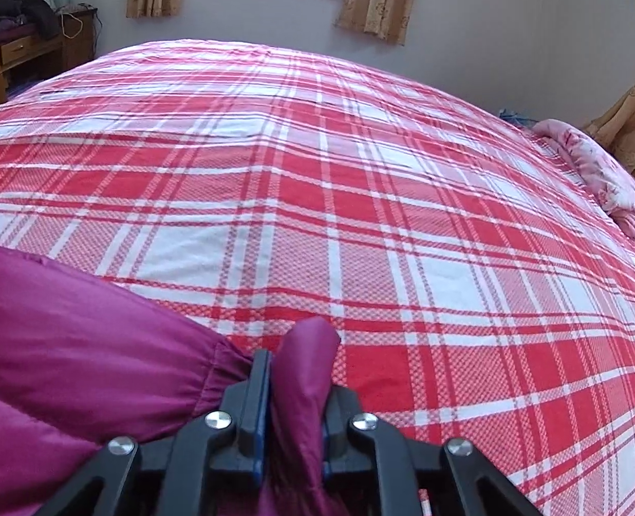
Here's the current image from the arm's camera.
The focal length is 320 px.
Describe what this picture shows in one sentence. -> A dark two-jawed gripper holds shiny purple fabric in front of a bed covered with a red and white plaid cloth, with a wooden piece of furniture and the bottoms of curtains in the background.
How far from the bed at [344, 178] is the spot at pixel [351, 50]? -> About 1.637 meters.
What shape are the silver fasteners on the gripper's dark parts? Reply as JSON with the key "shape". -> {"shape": "round"}
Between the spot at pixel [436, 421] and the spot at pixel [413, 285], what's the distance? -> 0.087 meters or so.
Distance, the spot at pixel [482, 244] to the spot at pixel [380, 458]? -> Close to 0.239 meters.
